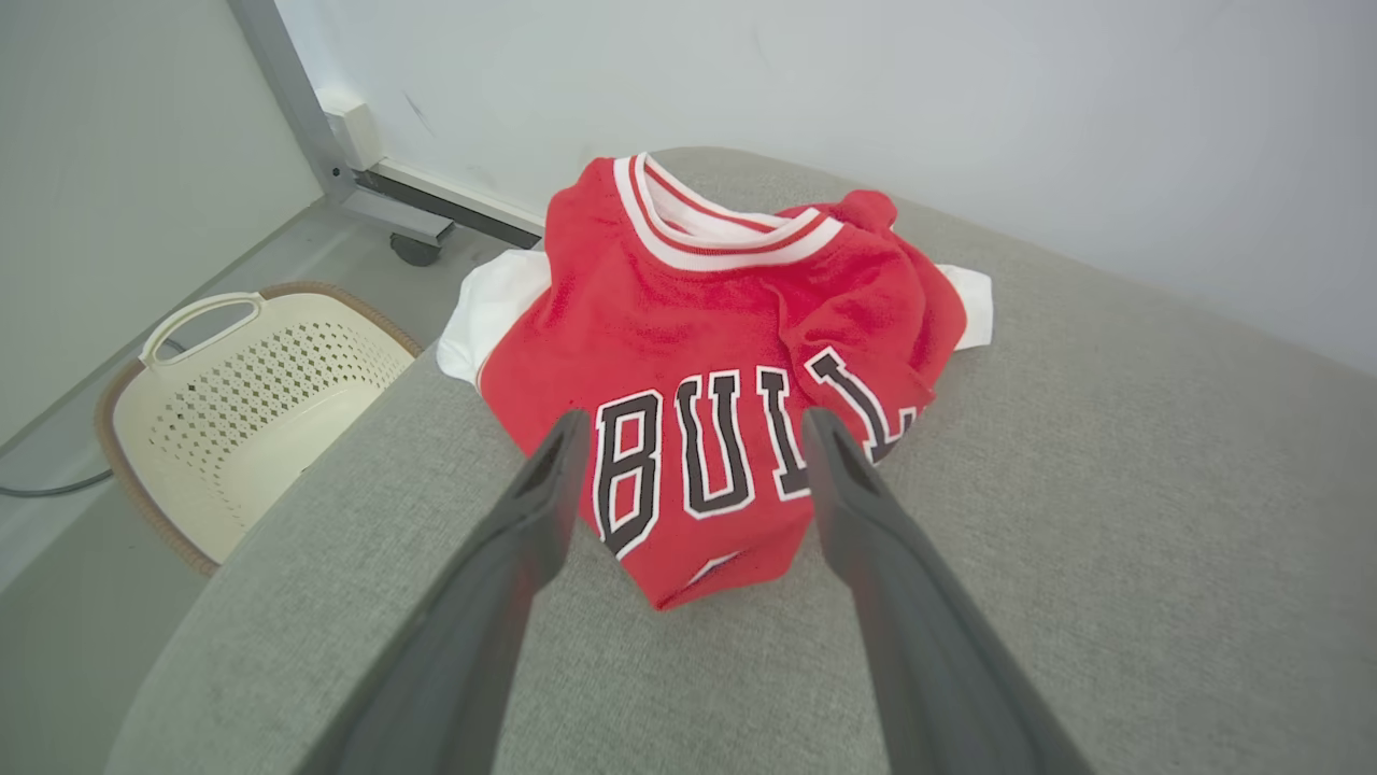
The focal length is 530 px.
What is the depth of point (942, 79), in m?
0.431
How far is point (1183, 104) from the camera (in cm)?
37.7
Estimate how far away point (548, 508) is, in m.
0.083
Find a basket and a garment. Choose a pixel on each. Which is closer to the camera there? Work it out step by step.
Basket: pixel (222, 416), depth ≈ 54.6 cm
Garment: pixel (700, 319), depth ≈ 22.1 cm
Comparison: 22.1 < 54.6
Closer to the camera: garment
